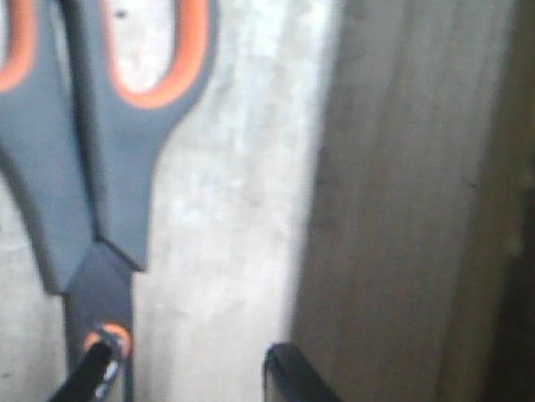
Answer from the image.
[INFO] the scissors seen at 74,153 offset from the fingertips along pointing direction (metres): 0.05
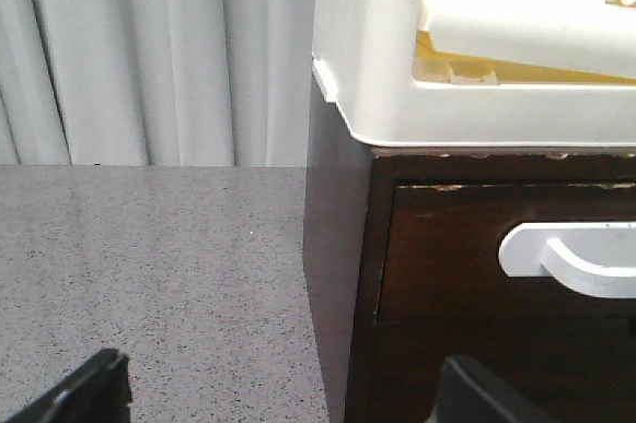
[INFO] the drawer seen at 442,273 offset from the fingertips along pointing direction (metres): 0.15
